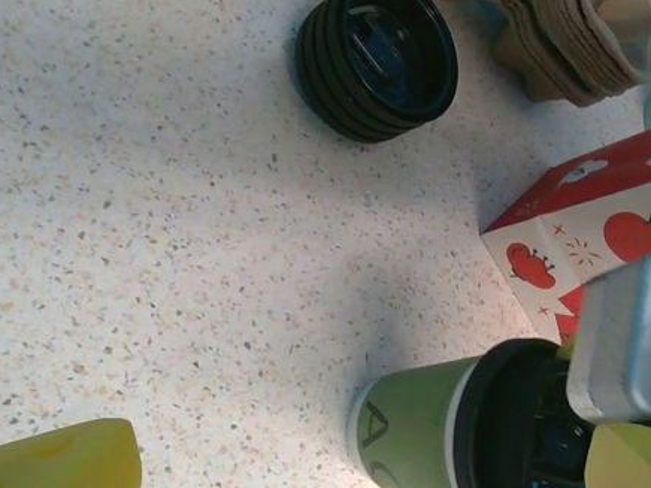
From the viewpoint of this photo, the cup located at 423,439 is 24.3 cm away.
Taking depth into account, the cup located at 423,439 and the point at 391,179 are 17.6 cm apart.
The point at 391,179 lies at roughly 36.9 cm from the camera.
